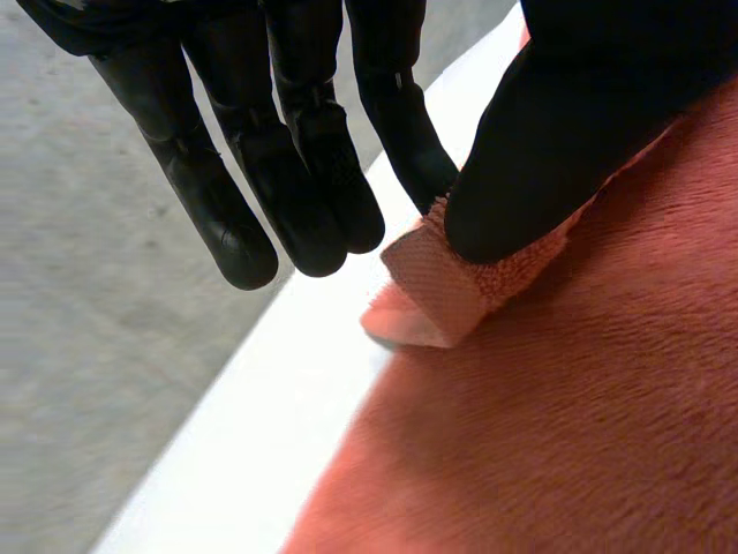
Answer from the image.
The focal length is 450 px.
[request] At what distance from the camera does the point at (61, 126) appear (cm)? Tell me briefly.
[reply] Along the camera's viewing axis, the point at (61, 126) is 48.4 centimeters out.
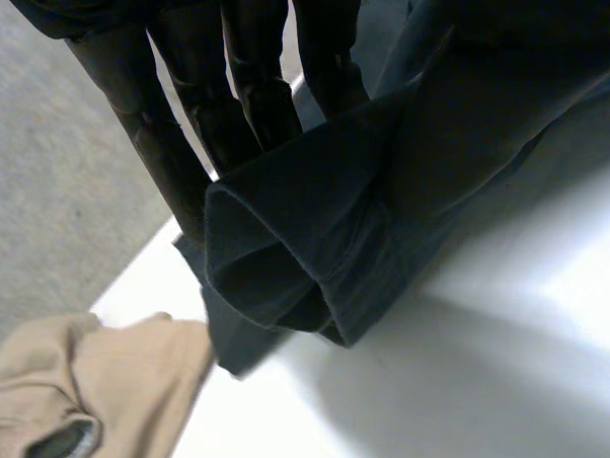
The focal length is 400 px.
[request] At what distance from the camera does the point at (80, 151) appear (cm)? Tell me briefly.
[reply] Along the camera's viewing axis, the point at (80, 151) is 56.2 centimeters out.
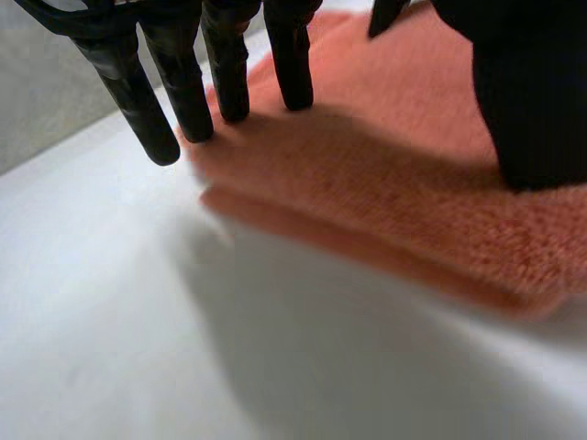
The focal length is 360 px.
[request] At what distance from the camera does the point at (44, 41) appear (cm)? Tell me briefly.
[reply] Along the camera's viewing axis, the point at (44, 41) is 50.2 centimeters out.
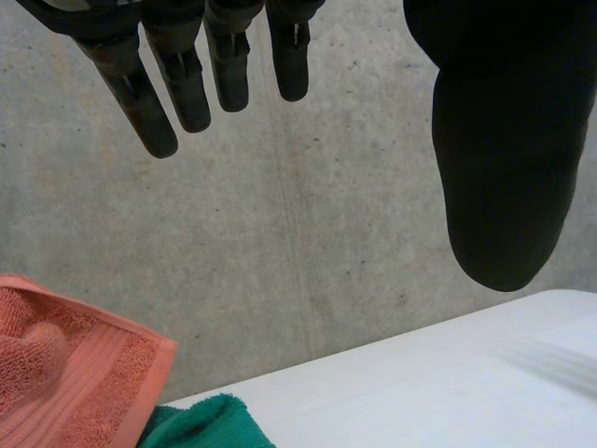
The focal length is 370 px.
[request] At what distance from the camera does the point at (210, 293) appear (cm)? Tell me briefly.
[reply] Along the camera's viewing axis, the point at (210, 293) is 66.2 centimeters out.
